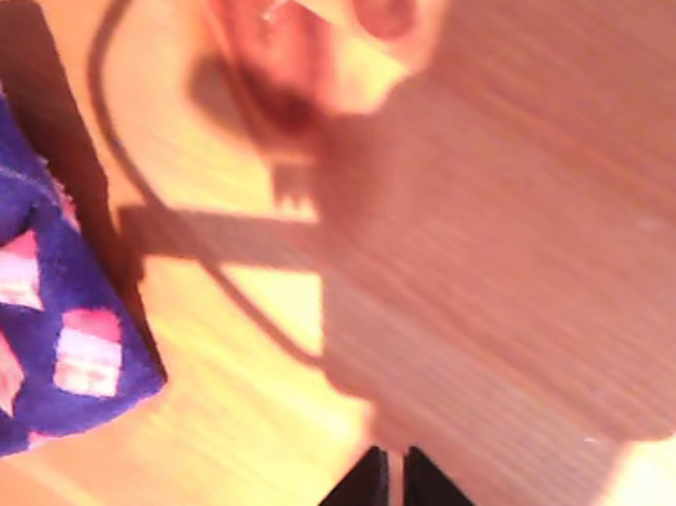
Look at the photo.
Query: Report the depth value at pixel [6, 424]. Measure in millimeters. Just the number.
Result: 205
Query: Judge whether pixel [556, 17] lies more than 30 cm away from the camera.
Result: no
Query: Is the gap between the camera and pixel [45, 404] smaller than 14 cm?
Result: no
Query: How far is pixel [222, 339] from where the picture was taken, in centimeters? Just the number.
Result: 19.8
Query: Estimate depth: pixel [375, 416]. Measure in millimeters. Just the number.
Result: 190
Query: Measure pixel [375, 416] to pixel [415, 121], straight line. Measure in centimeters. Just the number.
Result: 6.9
